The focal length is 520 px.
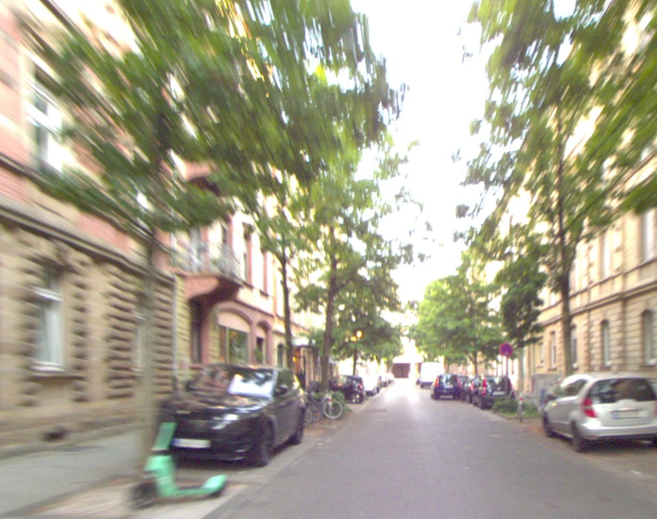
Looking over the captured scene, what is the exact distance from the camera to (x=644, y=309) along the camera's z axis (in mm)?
16241

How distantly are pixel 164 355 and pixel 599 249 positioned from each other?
16.9m

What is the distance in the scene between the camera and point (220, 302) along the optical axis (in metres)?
18.7

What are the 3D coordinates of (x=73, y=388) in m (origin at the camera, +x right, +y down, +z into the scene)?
(-4.99, 2.65, 10.97)

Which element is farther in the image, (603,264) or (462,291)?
(462,291)

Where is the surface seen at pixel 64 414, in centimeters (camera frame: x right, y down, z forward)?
(-506, 309, 1064)

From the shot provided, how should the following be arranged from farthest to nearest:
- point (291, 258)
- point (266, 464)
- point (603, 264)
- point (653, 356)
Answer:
point (603, 264), point (653, 356), point (291, 258), point (266, 464)

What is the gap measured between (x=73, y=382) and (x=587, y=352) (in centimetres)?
1927

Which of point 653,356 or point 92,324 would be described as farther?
point 653,356

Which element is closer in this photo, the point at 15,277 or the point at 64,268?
the point at 15,277

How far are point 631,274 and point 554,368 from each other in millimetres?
10875

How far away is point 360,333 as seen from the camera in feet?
105

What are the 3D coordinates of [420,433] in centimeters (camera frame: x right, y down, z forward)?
(274, 502, 1424)

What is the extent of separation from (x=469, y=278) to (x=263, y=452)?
25.4 meters

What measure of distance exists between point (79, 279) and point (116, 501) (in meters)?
5.82

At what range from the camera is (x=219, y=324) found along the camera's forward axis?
19.7 meters

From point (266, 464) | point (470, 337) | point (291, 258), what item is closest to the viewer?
point (266, 464)

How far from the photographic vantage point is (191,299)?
16828mm

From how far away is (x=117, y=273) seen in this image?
13481 millimetres

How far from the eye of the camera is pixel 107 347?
12316mm

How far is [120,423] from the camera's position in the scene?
12616mm

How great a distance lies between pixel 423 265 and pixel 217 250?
24.5 feet

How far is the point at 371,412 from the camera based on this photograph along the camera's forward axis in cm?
2170
